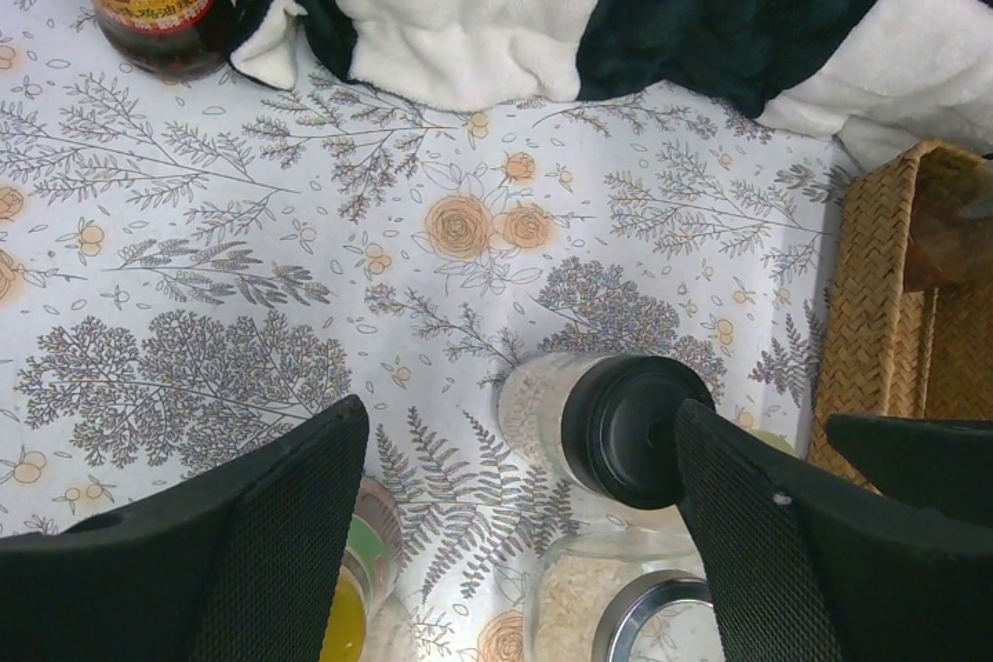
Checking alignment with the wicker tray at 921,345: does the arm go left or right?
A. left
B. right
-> B. right
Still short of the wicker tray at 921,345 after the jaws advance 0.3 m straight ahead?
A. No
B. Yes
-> A. No
